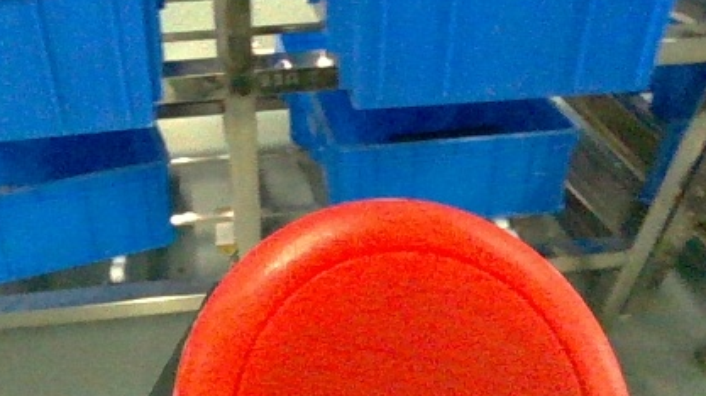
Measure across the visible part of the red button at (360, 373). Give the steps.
Actual size ≈ 4.3 cm
Edge pixels: (176, 373), (622, 373)
Apparent size = 622 - 176 = 446 px
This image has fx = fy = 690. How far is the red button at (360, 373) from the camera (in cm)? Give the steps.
Distance = focal length * actual size / apparent size = 690 * 4.3 / 446 = 6.7 cm
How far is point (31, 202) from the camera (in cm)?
104.8
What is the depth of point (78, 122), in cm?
67.5
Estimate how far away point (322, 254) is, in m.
0.064
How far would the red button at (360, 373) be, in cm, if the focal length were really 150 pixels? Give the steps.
Distance = focal length * actual size / apparent size = 150 * 4.3 / 446 = 1.4 cm
